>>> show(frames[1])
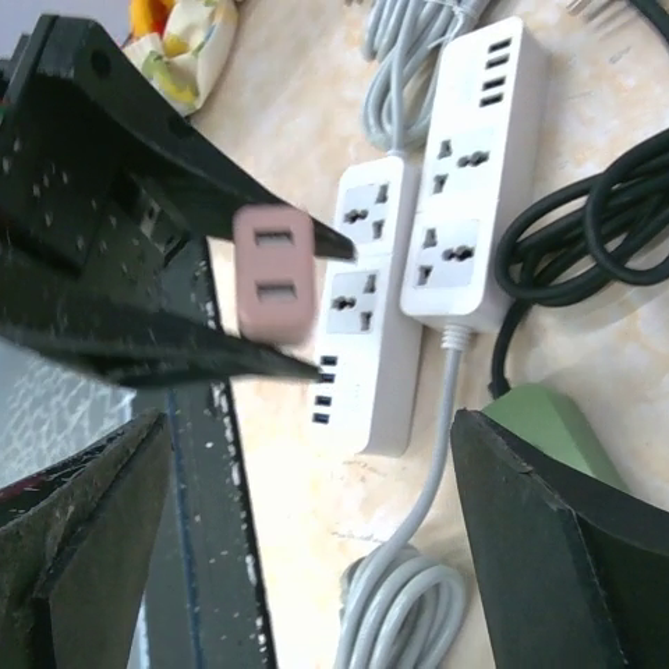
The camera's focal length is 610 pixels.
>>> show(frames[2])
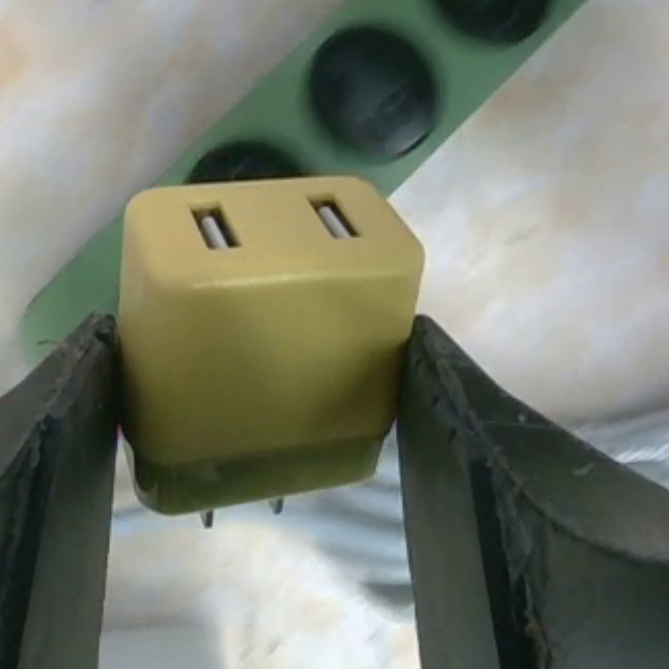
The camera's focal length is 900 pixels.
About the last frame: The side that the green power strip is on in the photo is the right.
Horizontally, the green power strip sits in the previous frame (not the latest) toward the right.
